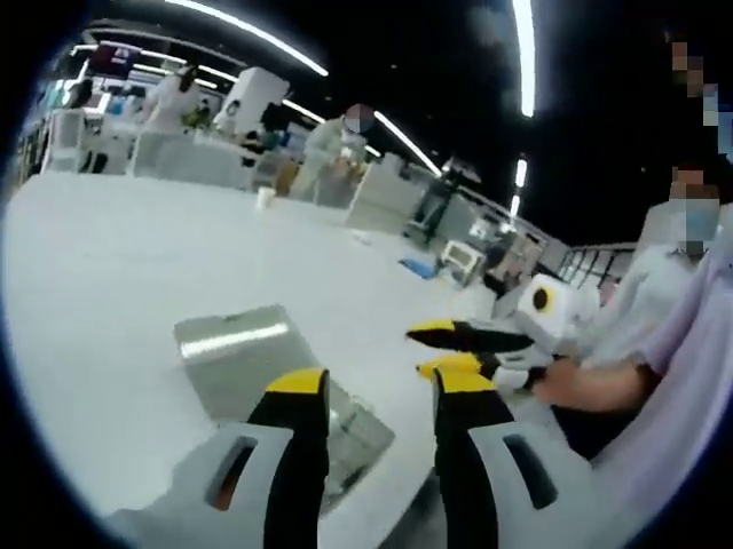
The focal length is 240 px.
Could you check if the shiny fixture @ (258, 379) is closer to the camera than 6 inches?
Answer:
No
How far are the surface at (479, 413) and the shiny fixture @ (258, 379) from each other in inches? Roughly is fine.
Answer:
10
The surface at (380, 299) further away than the surface at (450, 381)?
Answer:
Yes
What is the distance between the camera and the surface at (239, 196) in inches? Roughly is fine.
Answer:
37
Less than 36 inches between the lens and the surface at (371, 247)?
Answer:
No
does the surface at (325, 204) sit closer to the lens than the surface at (540, 390) does
Answer:
No
